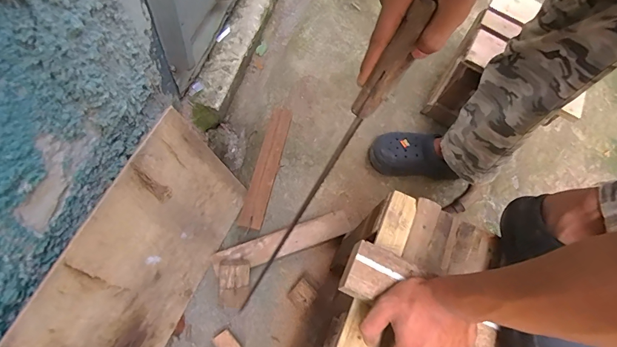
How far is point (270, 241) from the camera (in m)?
0.775
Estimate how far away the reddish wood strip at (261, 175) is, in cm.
85.8
